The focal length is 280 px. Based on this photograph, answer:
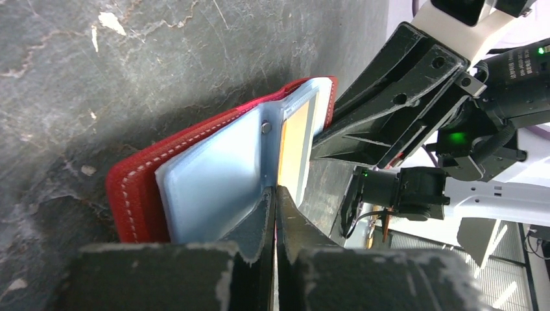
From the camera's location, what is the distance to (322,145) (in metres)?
0.198

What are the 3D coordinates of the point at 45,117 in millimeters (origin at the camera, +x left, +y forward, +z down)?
(57, 68, -10)

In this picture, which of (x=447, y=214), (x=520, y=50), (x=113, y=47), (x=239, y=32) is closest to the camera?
(x=113, y=47)

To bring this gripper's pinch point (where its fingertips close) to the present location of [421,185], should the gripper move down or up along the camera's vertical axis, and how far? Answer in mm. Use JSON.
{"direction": "down", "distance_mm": 29}

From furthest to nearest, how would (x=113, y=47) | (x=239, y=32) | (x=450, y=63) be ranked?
(x=450, y=63)
(x=239, y=32)
(x=113, y=47)

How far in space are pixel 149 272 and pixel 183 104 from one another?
0.284 ft

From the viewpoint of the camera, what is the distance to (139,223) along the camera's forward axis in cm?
8.1

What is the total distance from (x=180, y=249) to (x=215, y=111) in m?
0.100

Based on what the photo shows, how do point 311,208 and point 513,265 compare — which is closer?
point 311,208

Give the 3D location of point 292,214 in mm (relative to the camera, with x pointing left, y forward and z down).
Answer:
(-5, 101, 21)

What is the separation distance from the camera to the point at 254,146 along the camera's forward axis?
12.7 centimetres

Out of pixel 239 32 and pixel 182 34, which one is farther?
pixel 239 32

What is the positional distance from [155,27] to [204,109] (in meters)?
0.037

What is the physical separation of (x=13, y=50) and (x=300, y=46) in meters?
0.165

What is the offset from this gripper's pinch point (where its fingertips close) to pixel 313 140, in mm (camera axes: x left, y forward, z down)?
(-26, 45, -30)

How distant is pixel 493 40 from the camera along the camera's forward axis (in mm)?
190

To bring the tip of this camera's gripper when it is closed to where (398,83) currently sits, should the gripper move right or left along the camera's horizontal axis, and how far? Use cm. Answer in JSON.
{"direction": "right", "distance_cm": 8.6}

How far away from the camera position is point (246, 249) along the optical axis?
0.231 feet

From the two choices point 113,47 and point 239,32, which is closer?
point 113,47

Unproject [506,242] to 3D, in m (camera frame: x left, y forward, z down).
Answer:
(-3.138, 3.840, 1.196)

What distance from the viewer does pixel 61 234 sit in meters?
0.076

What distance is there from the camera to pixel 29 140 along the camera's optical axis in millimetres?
66

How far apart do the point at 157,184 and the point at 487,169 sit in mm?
343

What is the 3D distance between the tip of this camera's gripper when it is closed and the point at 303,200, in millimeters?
121

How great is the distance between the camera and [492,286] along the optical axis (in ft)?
11.888

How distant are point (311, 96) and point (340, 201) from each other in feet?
0.979

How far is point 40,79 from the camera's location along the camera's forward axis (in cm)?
6.6
